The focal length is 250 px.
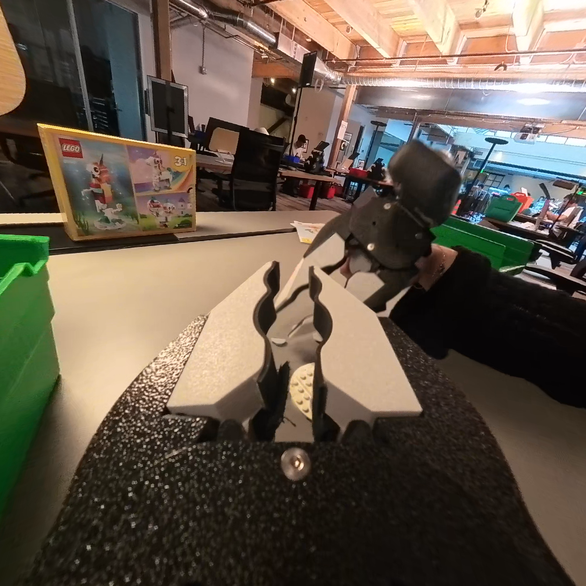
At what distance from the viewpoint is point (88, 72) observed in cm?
427.6

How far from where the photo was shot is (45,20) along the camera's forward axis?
12.072 ft

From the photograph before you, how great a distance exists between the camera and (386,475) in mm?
48

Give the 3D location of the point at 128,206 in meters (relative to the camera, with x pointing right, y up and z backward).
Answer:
(-0.257, 0.135, -0.385)

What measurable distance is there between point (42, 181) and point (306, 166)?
124.33 inches

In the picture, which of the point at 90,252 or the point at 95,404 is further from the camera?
the point at 90,252

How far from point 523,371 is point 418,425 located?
13.23 inches

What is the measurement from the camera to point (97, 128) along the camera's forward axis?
4.719 metres

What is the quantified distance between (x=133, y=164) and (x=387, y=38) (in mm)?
7092

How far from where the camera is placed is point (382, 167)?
444.1 centimetres

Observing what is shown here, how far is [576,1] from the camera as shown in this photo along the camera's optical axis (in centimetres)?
334.8

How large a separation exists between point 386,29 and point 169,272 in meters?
7.178

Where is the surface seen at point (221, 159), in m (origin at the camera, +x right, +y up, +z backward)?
(-0.744, 1.392, -2.557)

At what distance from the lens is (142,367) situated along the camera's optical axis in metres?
0.203

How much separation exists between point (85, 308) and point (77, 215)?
182 millimetres

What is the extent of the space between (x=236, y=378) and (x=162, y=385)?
2.0 centimetres

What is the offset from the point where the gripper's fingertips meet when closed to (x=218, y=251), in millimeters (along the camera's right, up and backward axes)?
(-132, 57, -280)

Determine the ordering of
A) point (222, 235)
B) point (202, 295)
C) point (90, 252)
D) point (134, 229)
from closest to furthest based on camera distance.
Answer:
point (202, 295) < point (90, 252) < point (134, 229) < point (222, 235)

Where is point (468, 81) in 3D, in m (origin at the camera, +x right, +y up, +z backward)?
(3.323, 3.997, -4.643)

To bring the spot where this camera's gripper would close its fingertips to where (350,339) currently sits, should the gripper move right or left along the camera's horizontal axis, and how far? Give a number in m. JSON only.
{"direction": "right", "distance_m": 0.020}

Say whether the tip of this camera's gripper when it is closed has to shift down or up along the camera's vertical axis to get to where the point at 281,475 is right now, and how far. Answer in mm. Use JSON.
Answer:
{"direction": "down", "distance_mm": 51}

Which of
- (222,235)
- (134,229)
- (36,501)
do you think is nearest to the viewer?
(36,501)

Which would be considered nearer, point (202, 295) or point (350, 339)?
point (350, 339)

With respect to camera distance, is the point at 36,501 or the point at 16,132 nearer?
the point at 36,501

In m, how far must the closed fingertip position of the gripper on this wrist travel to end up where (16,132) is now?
2.315

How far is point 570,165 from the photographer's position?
480.6cm

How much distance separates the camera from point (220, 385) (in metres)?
0.069
